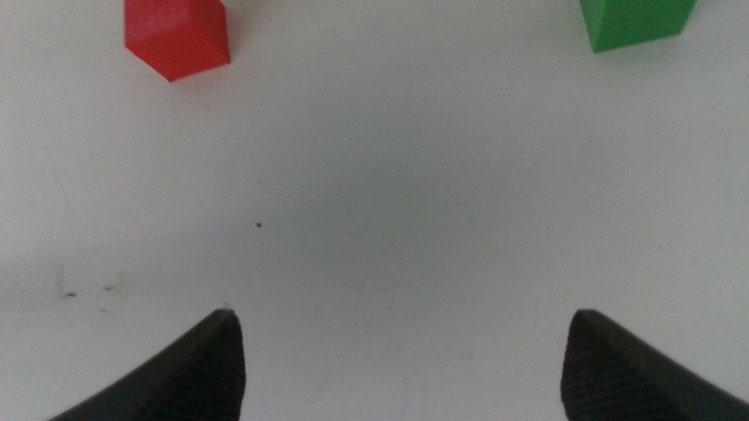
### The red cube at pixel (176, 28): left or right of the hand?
left

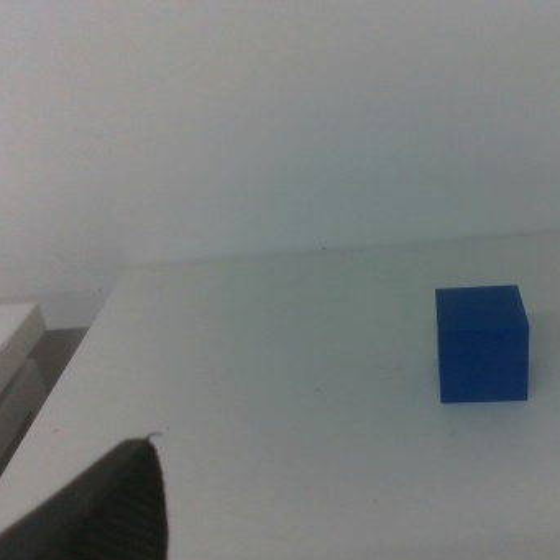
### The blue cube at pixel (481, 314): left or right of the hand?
right

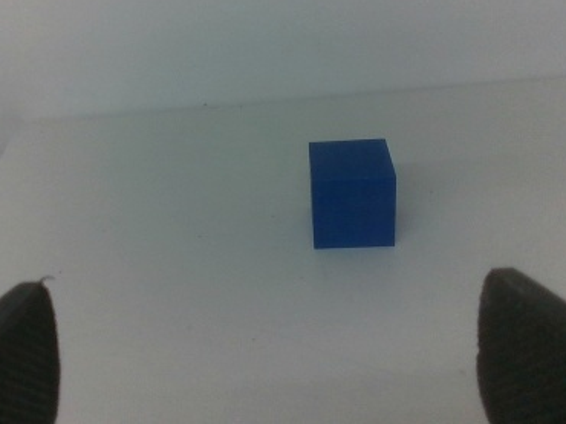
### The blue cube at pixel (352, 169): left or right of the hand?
right

